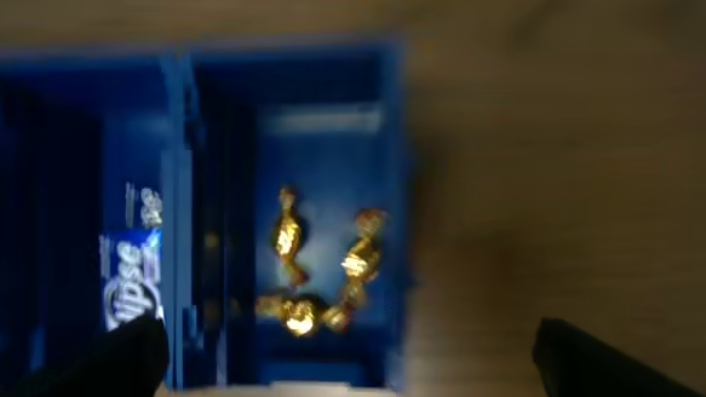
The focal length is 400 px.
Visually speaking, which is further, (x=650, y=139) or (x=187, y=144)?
(x=650, y=139)

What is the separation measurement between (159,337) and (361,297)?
0.159m

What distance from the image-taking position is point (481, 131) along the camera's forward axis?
0.250 meters

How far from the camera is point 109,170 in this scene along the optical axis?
256mm

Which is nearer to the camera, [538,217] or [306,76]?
[306,76]

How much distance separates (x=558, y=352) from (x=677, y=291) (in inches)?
8.35

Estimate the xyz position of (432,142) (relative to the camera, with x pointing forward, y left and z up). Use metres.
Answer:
(0.251, -0.051, 0.036)

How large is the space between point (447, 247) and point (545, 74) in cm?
12.7

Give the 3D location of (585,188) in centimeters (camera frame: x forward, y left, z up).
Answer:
(24.4, -14.4, 0.6)

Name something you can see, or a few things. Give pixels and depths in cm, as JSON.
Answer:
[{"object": "brown wood-grain tabletop", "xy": [575, 157], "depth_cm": 24.6}]

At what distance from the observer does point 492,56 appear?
0.828 ft

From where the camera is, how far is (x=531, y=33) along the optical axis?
0.827 ft

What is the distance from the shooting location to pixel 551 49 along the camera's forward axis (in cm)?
25.1

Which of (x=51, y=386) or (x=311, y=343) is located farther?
(x=311, y=343)

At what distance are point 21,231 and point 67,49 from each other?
0.140 m

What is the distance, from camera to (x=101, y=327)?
24.1 centimetres

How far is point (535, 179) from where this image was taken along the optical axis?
246mm

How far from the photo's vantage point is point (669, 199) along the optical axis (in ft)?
0.791
